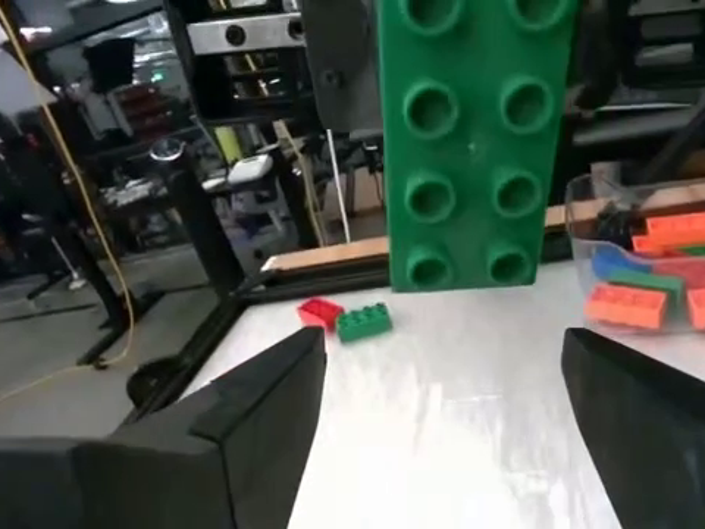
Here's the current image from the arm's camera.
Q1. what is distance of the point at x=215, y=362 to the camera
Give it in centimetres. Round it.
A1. 62cm

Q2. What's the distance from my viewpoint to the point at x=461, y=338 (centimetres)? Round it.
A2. 51cm

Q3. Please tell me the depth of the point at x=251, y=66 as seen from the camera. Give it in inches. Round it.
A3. 7in

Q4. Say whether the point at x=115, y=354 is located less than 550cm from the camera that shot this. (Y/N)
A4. Y

